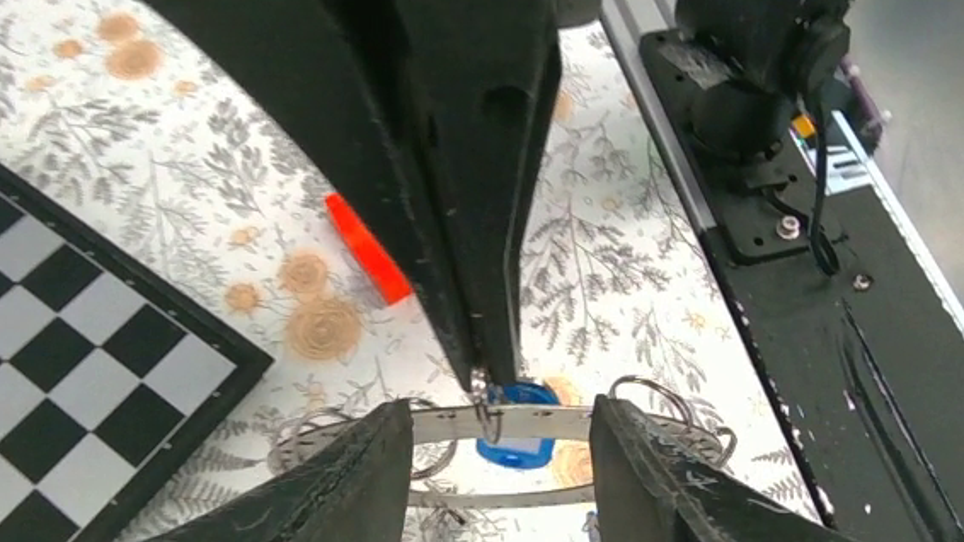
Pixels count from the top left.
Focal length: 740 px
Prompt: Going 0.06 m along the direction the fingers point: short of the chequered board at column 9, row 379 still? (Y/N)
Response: Y

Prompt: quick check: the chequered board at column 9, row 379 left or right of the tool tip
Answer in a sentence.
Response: In this image, the chequered board at column 9, row 379 sits on the gripper's left.

